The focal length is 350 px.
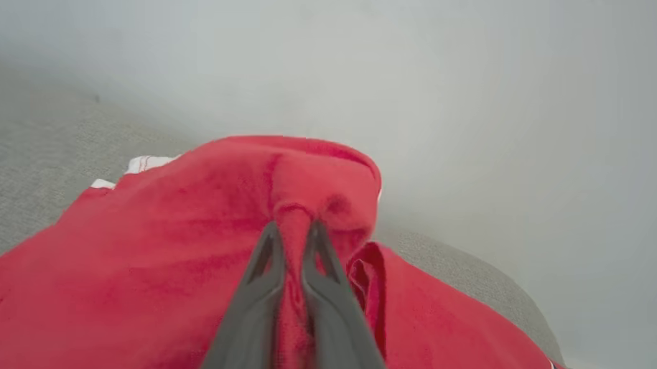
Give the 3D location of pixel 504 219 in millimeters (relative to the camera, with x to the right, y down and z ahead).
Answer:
(226, 45, 463)

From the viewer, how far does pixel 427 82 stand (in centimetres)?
37.7

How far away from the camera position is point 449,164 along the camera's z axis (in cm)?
42.6

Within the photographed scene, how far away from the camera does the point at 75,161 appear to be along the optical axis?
22.3cm

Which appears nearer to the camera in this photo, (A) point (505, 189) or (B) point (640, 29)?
(B) point (640, 29)

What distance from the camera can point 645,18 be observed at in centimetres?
32.1

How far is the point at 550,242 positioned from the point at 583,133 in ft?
0.524

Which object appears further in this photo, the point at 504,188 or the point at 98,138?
the point at 504,188

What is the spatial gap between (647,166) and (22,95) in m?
0.596

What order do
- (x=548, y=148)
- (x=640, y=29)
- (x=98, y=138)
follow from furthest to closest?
1. (x=548, y=148)
2. (x=640, y=29)
3. (x=98, y=138)

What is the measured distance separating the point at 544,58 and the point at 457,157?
0.405ft

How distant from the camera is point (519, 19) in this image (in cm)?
33.5

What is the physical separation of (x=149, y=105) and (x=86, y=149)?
0.208 meters

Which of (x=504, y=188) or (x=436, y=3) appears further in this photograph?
(x=504, y=188)

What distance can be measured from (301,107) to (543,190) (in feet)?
0.991

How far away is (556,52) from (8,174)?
442 mm

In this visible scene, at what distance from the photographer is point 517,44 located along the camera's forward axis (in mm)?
347

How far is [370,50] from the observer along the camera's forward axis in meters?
0.365

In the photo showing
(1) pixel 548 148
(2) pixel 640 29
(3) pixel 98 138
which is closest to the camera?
(3) pixel 98 138

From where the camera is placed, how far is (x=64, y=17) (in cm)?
37.3

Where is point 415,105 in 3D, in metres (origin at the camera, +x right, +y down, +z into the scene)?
(0.092, -0.083, 0.391)

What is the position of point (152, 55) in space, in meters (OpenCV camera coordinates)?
(-0.193, -0.141, 0.389)

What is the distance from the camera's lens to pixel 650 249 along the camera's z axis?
46.1cm
